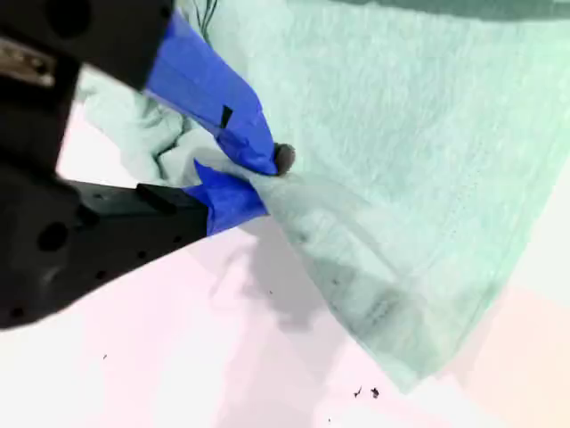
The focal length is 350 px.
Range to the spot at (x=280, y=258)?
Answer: 0.144m
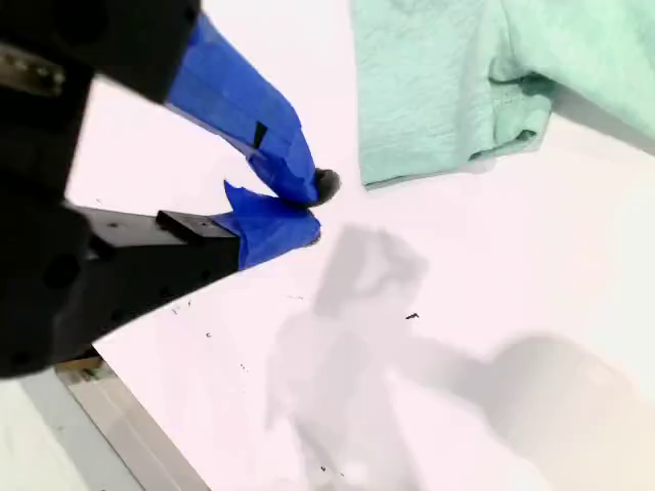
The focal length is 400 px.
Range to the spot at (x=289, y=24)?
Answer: 0.187m
